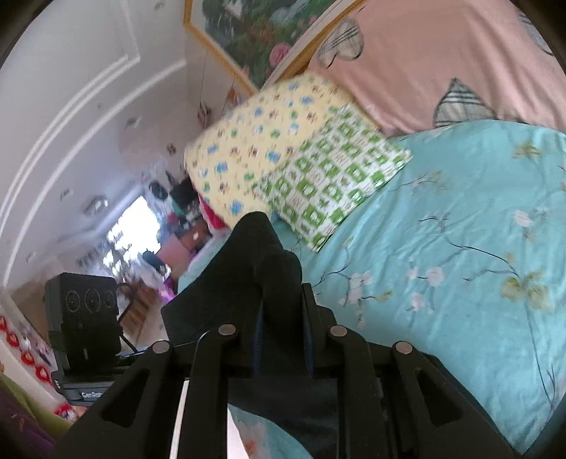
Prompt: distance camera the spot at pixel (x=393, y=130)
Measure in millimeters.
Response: 495 mm

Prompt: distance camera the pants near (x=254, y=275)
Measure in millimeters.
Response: 116 mm

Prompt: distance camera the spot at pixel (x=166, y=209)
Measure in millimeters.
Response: 2669 mm

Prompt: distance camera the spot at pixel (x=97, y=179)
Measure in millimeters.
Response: 2366 mm

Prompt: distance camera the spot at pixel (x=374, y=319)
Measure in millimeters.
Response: 254 mm

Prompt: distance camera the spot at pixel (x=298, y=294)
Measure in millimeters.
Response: 108 mm

